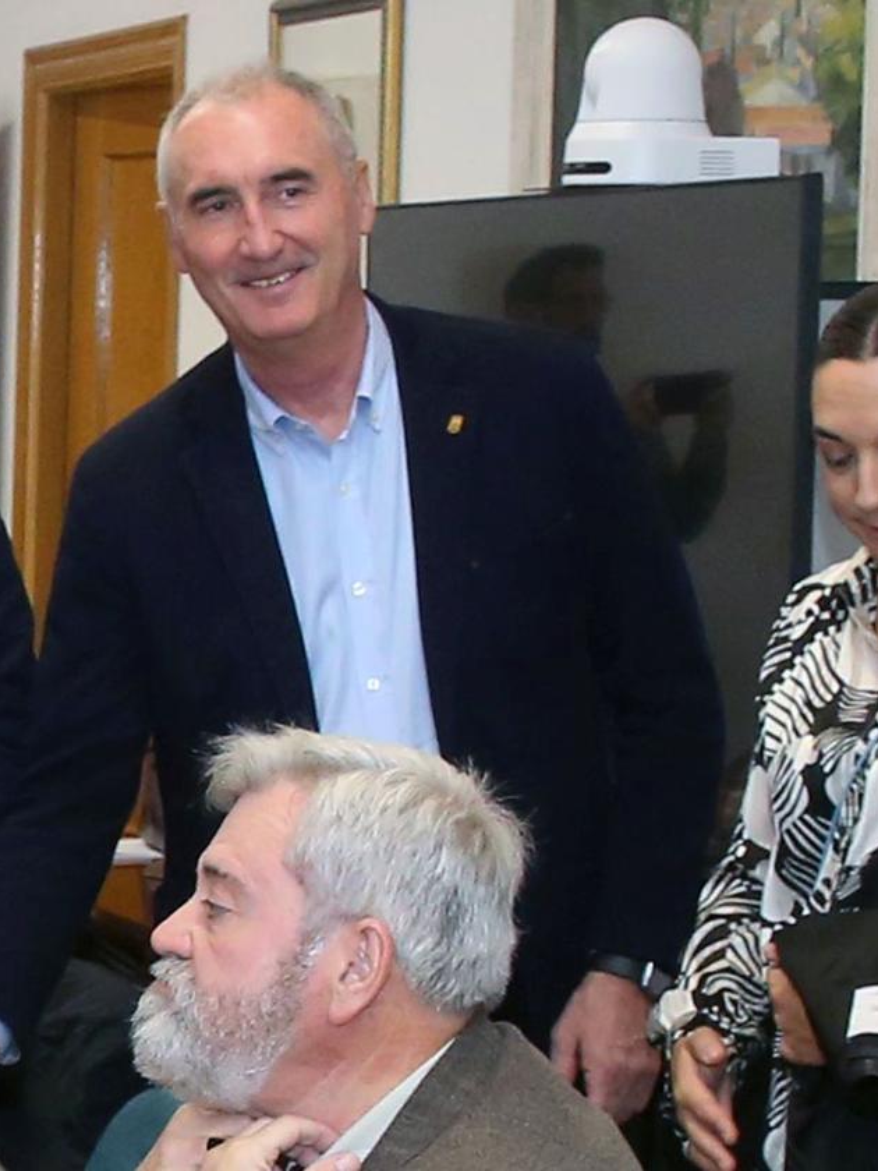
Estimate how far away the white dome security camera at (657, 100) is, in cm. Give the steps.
Edge pixels: (564, 147), (781, 148)
Physical span ≈ 29.7 cm
Apparent span = √((781 - 564)² + (148 - 147)²) = 217 px
Focal length ≈ 2650 px
Distance = focal length · physical span / apparent span = 2650 · 29.7 / 217 = 362.7 cm
